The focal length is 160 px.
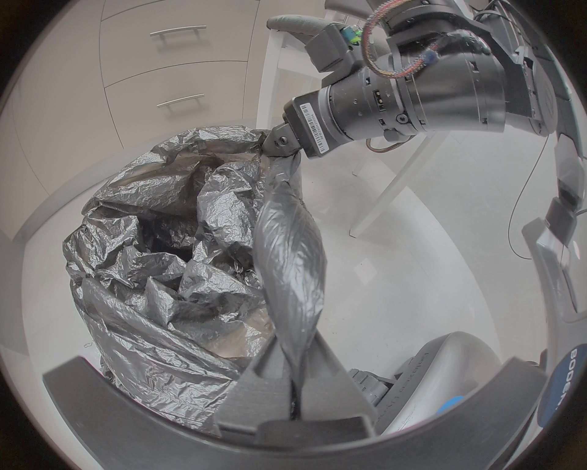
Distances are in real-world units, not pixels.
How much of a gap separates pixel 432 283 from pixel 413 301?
17.0 cm

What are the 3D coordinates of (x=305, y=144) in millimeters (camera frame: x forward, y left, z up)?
(114, -10, 71)

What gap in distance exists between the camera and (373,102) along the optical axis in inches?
2.86

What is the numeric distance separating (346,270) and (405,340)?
0.942ft

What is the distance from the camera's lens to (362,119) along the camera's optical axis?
0.087 meters

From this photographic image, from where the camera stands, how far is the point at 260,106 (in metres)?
0.262

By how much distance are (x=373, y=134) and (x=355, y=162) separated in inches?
31.71

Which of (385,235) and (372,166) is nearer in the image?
(385,235)

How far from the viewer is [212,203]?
0.353ft

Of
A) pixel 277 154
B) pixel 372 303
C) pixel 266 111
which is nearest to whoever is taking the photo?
pixel 277 154

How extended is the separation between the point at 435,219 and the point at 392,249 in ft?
1.815

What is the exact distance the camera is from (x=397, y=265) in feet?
1.585

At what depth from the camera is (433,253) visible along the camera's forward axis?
0.573m

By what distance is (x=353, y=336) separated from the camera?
333mm

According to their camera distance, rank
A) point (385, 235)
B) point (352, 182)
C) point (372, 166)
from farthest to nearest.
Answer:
point (372, 166) > point (352, 182) > point (385, 235)

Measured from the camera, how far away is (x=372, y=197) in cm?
65.1

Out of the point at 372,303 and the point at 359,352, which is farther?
the point at 372,303

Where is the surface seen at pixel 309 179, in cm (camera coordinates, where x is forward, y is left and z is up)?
(59.1, -6.3, 21.3)

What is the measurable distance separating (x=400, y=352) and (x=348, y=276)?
27.8cm

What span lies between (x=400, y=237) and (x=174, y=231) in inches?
27.75

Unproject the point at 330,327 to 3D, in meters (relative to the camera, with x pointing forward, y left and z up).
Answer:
(0.333, -0.089, -0.220)

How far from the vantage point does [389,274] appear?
45.3 centimetres

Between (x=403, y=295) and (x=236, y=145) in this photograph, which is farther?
(x=403, y=295)
